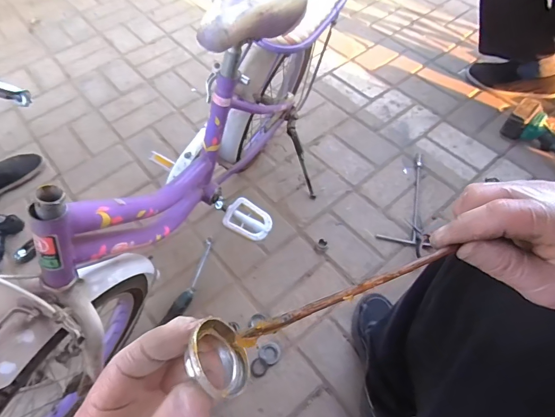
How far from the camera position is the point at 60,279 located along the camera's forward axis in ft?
1.383

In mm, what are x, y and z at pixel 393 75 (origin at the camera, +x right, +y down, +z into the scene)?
(376, -432, 1203)

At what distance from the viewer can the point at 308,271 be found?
87.3 centimetres

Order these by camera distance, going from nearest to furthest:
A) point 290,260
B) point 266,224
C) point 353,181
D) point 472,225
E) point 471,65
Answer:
point 472,225 < point 266,224 < point 290,260 < point 353,181 < point 471,65

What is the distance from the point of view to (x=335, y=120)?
1.123m

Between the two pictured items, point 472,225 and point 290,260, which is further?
point 290,260

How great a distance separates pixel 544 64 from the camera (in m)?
0.993

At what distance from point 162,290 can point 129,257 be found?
0.947 ft

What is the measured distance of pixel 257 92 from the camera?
2.252 feet

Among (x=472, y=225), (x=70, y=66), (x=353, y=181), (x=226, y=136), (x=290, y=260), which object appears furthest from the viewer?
(x=70, y=66)

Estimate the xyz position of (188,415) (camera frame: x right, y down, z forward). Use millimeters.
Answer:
(-41, 94, 169)

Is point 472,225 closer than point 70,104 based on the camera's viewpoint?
Yes

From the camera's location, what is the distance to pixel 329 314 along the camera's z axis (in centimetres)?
81.7

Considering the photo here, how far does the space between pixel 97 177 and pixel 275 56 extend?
0.653 meters

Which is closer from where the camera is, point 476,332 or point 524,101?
point 476,332

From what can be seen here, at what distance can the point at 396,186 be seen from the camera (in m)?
0.996

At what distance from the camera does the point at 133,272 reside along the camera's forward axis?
586mm

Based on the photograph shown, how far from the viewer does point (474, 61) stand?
118.1 cm

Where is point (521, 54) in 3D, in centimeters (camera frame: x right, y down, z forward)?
(71.2, -44.9, 107.8)

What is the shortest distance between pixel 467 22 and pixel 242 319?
124.3 centimetres

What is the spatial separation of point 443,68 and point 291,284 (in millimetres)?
883

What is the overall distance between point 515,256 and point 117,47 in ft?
4.860

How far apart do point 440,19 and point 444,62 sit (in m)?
0.248
